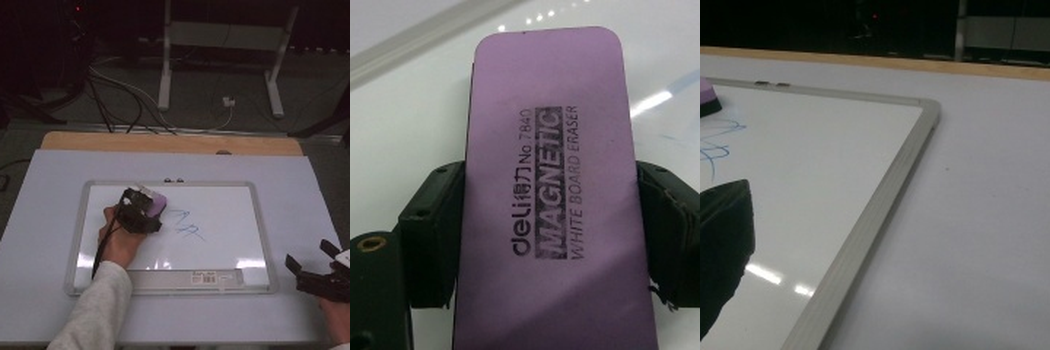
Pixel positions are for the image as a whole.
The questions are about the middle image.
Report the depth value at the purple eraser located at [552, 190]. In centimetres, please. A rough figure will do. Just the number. 8
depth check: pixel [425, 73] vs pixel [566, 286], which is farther pixel [425, 73]
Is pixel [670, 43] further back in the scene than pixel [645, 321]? yes
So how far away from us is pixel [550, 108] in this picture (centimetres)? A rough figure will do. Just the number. 9
